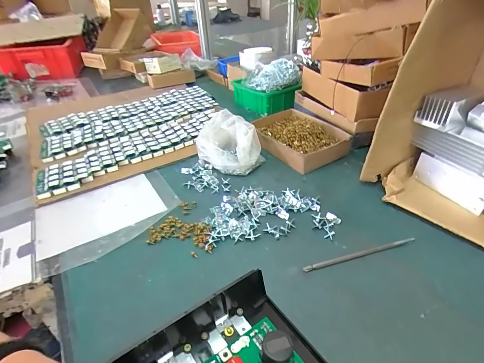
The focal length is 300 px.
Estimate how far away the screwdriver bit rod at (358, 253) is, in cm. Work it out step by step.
Endpoints: (303, 270), (415, 238)
Real size ≈ 17.6 cm
Apparent size = sqrt((415 - 303)^2 + (270 - 238)^2) = 116 px
Distance = focal length * real size / apparent size = 300 * 17.6 / 116 = 45.5 cm
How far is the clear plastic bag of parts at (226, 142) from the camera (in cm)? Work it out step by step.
Endpoints: (203, 125), (262, 163)
Real size ≈ 16.4 cm
Apparent size = sqrt((262 - 203)^2 + (163 - 125)^2) = 70 px
Distance = focal length * real size / apparent size = 300 * 16.4 / 70 = 70.3 cm
